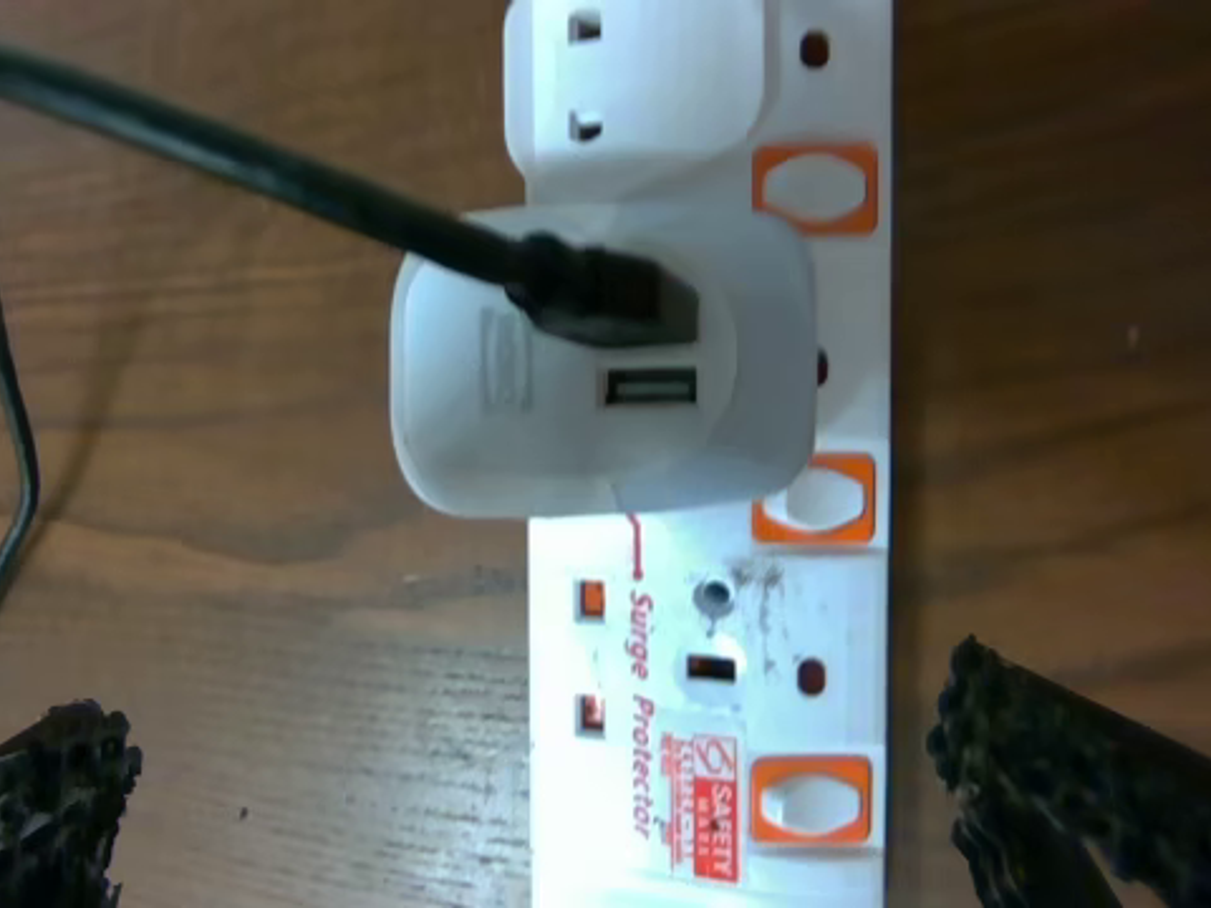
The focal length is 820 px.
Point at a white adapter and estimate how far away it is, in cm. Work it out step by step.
Pixel: (551, 427)
Edges: (391, 368), (814, 342)
Size in the image = √((814 - 391)² + (368 - 342)²) = 424 px
Physical size ≈ 6.5 cm
Distance from the camera = focal length · physical size / size in the image = 820 · 6.5 / 424 = 12.6 cm
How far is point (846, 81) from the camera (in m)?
0.141
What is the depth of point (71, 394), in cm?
23.4
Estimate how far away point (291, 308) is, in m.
0.208
